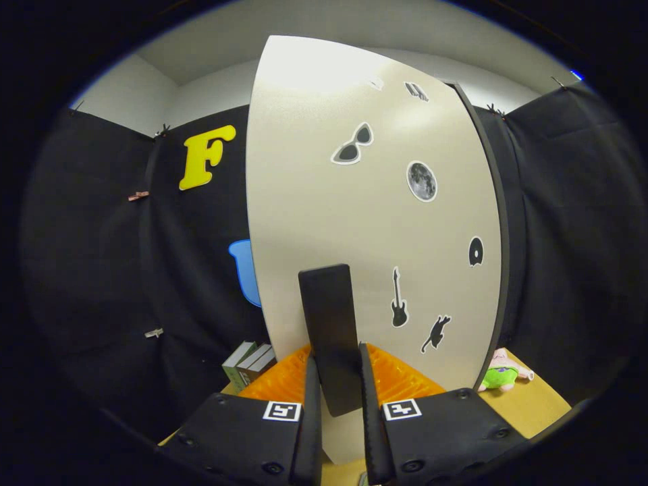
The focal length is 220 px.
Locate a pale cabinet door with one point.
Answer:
(337, 223)

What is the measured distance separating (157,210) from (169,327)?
57.4 cm

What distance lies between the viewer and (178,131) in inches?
29.29

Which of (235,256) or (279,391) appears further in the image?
(235,256)

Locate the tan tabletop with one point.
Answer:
[532,404]

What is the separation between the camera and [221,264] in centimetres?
73.4

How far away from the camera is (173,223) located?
2.445 feet

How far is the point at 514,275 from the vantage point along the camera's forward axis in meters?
0.73

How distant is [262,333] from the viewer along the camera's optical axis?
727 mm

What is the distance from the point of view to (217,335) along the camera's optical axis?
0.74 m

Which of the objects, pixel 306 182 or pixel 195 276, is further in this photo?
pixel 195 276

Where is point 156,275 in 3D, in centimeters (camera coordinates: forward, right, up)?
(73.7, -72.2, -14.7)

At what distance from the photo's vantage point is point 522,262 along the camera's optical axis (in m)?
0.72

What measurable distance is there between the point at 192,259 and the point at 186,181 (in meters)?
0.35

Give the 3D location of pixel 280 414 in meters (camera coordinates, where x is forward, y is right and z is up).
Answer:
(0.059, -0.019, -0.075)

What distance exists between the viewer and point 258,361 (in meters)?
0.43

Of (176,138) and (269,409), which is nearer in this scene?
(269,409)

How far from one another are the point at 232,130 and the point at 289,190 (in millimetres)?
836

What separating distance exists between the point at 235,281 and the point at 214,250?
0.15m

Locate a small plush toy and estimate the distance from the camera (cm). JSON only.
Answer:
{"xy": [503, 374], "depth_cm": 27.9}
